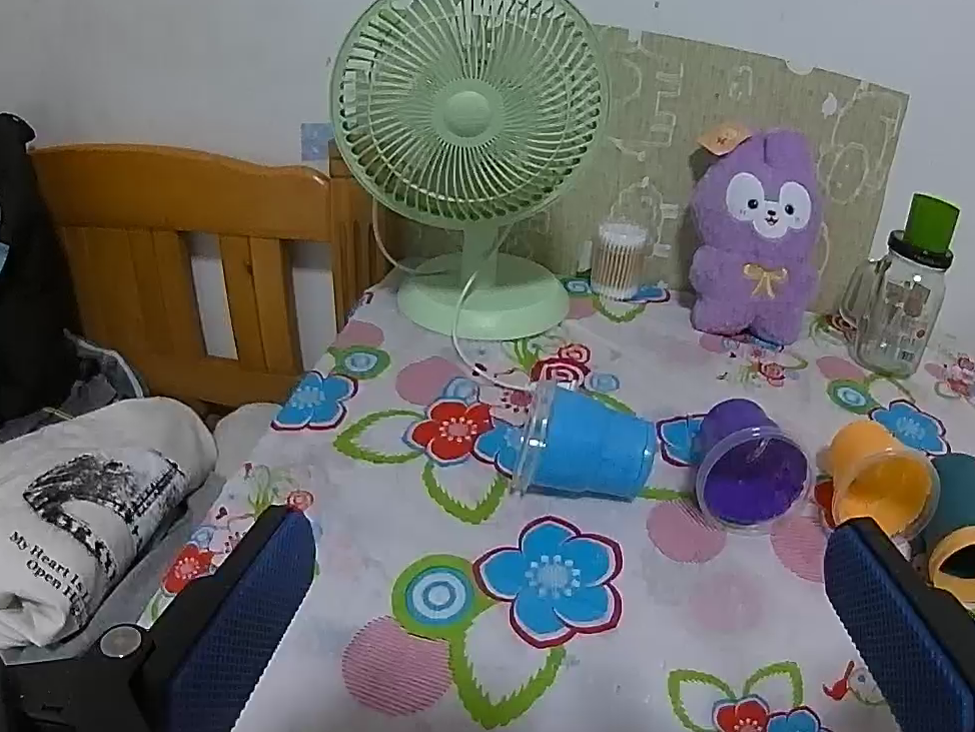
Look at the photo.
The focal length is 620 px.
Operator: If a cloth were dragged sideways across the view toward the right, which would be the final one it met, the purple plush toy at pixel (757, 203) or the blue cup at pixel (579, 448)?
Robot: The purple plush toy.
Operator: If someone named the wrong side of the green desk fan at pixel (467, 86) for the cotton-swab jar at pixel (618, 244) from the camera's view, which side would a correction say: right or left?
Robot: Right.
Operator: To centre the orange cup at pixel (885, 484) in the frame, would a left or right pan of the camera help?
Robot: Right.
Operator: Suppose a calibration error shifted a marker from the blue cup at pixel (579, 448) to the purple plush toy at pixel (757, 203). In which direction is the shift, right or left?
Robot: Right.
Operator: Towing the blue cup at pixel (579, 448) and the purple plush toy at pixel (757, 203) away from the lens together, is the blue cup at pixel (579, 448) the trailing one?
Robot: Yes.
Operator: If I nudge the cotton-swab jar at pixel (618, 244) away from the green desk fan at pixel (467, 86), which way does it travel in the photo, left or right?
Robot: Right.
